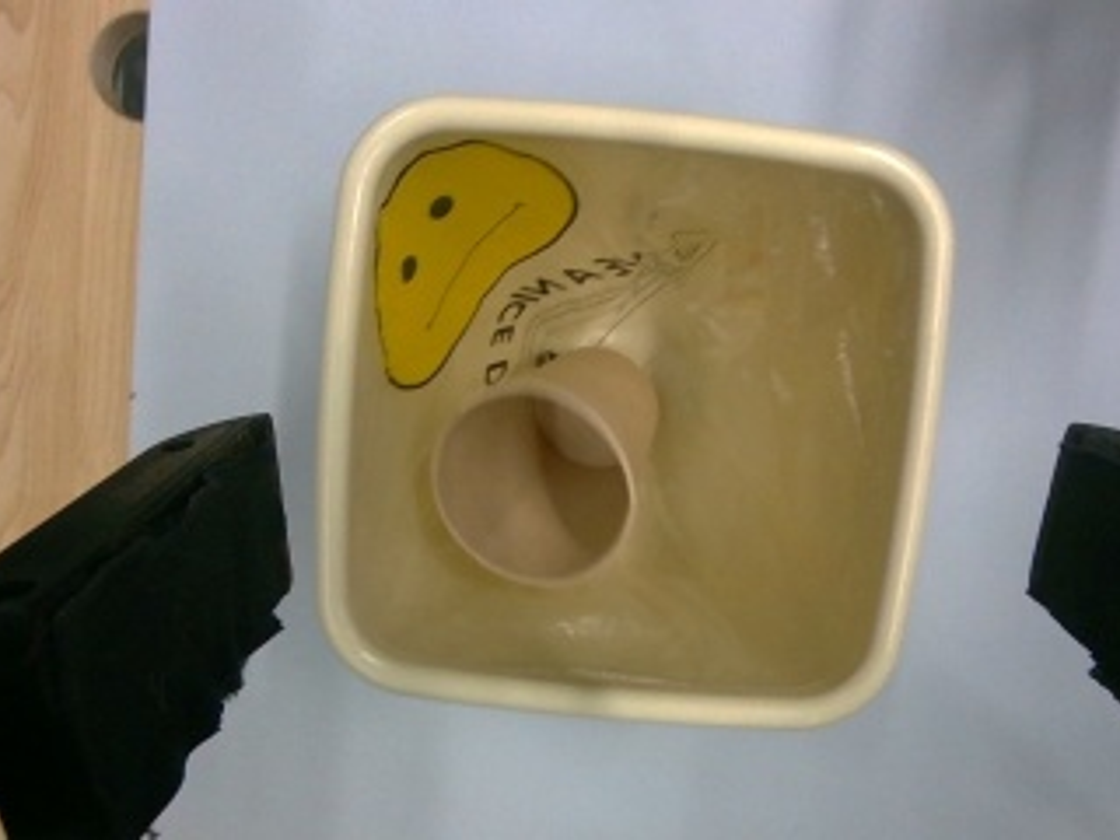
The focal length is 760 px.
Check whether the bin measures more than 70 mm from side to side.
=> yes
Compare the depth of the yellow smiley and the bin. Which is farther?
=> the yellow smiley
